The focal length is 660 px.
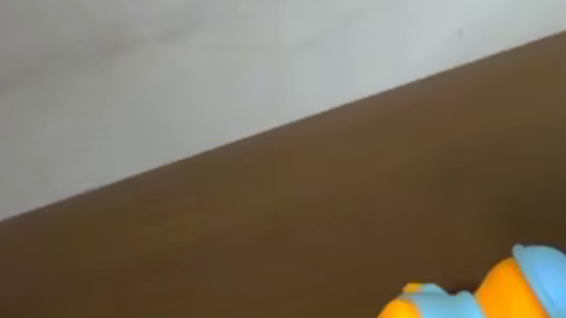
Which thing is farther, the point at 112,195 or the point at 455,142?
the point at 112,195

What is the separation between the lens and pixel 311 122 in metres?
0.61

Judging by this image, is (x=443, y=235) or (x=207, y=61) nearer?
(x=443, y=235)

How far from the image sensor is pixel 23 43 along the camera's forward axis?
0.60 metres

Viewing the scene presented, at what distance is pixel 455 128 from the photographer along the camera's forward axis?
0.51m

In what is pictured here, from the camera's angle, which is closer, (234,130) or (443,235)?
(443,235)

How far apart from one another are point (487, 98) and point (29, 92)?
0.41 metres

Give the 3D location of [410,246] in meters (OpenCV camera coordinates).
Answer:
(0.079, 0.054, 0.400)

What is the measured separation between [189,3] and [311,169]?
0.18 m

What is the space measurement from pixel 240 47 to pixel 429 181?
23.4 centimetres

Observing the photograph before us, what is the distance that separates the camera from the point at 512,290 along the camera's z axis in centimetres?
28.0

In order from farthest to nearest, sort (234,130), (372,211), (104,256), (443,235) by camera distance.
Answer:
(234,130) > (104,256) > (372,211) > (443,235)

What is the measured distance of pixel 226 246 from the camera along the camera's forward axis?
479mm

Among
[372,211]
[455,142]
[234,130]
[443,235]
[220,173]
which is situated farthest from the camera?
[234,130]

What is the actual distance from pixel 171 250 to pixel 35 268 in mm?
130

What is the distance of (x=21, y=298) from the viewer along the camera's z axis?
0.52 meters

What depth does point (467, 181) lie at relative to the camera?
0.44 m

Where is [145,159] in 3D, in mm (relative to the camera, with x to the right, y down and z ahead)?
(-129, 0, 651)

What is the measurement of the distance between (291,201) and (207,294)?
10.3cm

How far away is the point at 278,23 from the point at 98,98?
0.18 metres

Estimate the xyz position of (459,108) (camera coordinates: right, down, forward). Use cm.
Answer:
(14.7, -4.2, 53.3)

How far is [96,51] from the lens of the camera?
0.61 m

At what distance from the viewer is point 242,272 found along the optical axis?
17.49 inches
